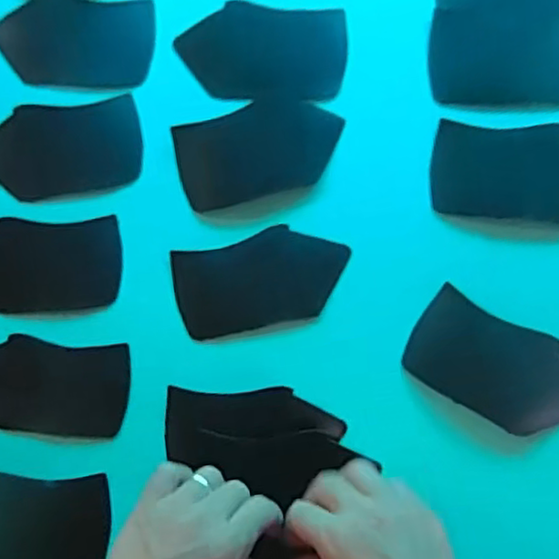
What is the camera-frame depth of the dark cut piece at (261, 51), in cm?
52.2
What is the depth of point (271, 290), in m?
0.513
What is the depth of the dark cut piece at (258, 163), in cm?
52.1
